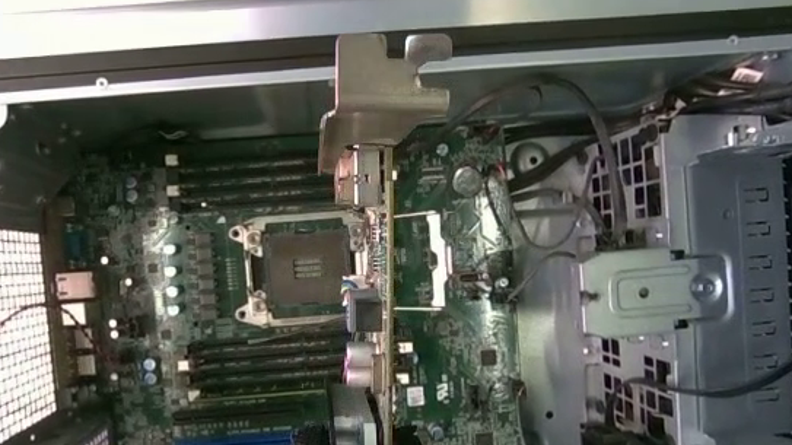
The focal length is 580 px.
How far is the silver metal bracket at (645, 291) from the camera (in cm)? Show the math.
Real size ≈ 8.3 cm
Edges: (582, 297), (725, 285)
Apparent size = sqrt((725 - 582)^2 + (297 - 285)^2) = 144 px
Depth = focal length * real size / apparent size = 580 * 8.3 / 144 = 33.4 cm
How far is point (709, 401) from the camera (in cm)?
32.2
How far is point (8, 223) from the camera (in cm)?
31.7
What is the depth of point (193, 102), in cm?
29.4
